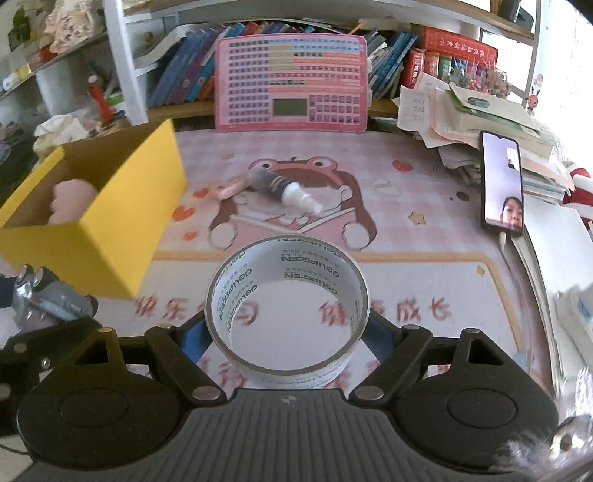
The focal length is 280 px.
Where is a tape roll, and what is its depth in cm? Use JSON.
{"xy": [277, 258], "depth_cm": 14.8}
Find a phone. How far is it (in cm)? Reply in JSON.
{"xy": [501, 158], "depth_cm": 31.0}
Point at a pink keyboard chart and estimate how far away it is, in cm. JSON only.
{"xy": [277, 81], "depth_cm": 48.9}
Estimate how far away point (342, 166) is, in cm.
43.2
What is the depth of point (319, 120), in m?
0.516
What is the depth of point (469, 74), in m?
0.438
